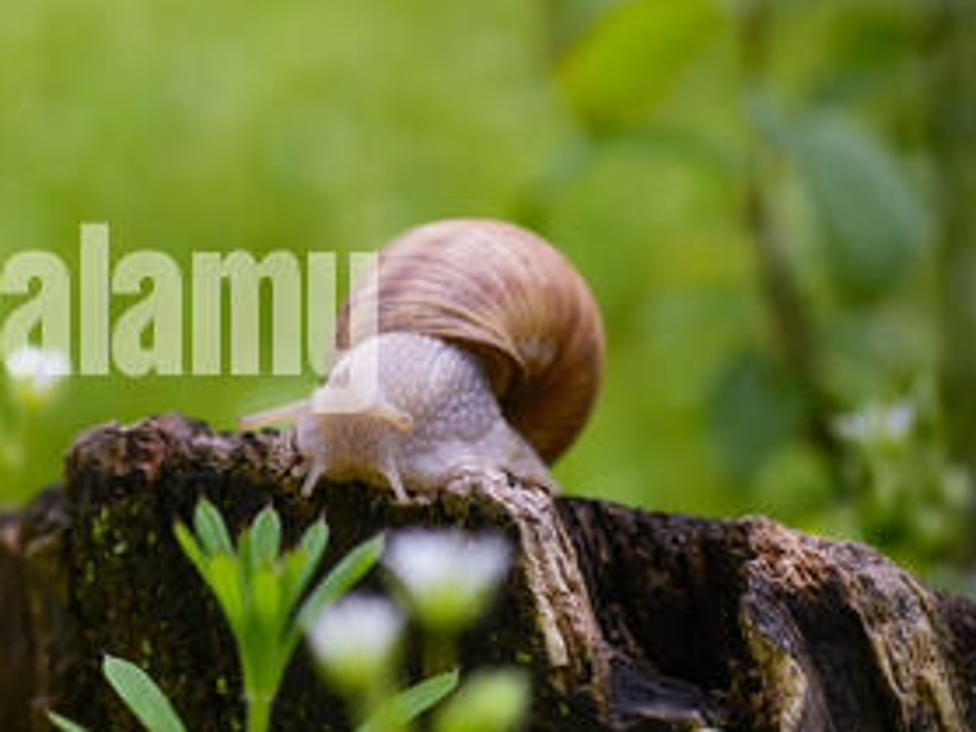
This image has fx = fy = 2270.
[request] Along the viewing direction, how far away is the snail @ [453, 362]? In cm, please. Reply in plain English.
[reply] The camera sees the snail @ [453, 362] at a depth of 34.9 cm.
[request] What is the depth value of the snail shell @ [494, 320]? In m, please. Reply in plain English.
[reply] The distance from the camera to the snail shell @ [494, 320] is 0.345 m.
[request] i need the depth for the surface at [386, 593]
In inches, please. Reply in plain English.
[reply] From the lens, the surface at [386, 593] is about 12.3 in away.
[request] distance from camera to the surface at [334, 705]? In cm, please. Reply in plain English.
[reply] In this image, the depth of the surface at [334, 705] is roughly 31.6 cm.
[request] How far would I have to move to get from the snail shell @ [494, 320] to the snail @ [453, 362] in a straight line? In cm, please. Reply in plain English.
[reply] Taking depth into account, the snail shell @ [494, 320] and the snail @ [453, 362] are 1.0 cm apart.
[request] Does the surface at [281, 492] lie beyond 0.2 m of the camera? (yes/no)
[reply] Yes.
